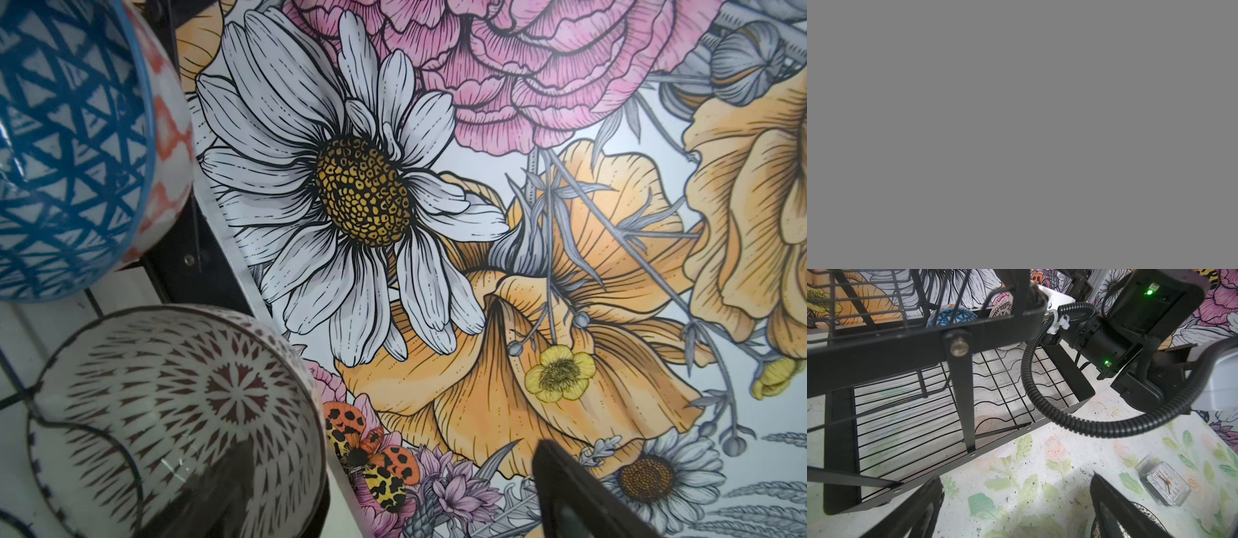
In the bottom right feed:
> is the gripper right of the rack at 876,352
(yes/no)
Yes
